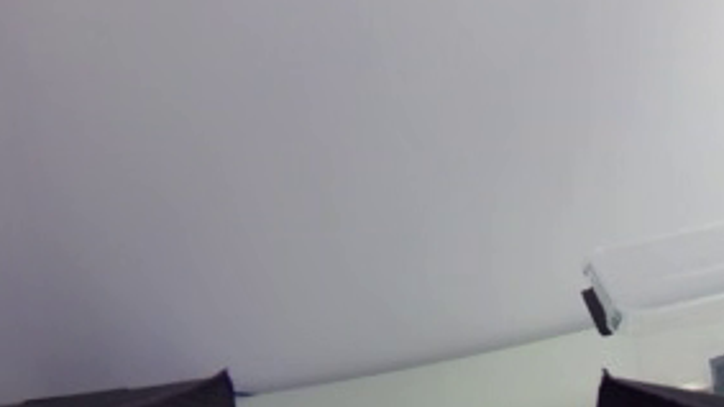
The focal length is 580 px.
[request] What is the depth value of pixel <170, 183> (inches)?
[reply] 31.7
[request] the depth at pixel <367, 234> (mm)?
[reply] 785
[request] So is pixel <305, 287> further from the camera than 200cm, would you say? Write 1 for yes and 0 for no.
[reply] 0
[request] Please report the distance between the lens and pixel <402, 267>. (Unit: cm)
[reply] 78.6
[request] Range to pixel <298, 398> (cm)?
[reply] 77.6
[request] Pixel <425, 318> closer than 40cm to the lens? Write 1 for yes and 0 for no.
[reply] 0
